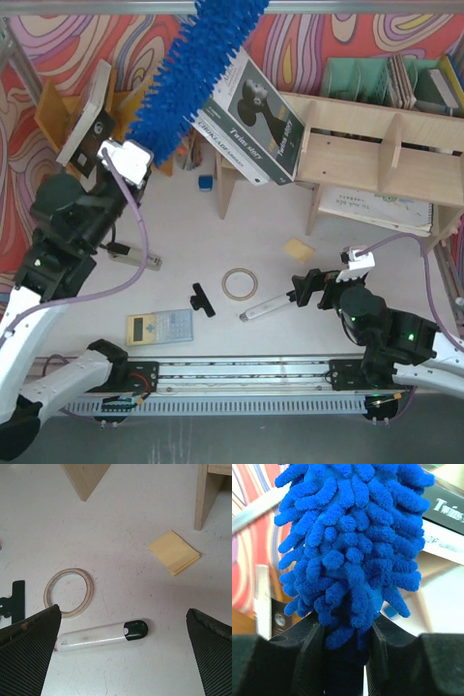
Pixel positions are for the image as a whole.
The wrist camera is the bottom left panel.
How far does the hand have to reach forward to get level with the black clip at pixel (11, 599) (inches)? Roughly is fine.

6 inches

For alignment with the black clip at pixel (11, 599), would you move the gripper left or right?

left

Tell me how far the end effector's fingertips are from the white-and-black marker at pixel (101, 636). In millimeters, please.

165 millimeters

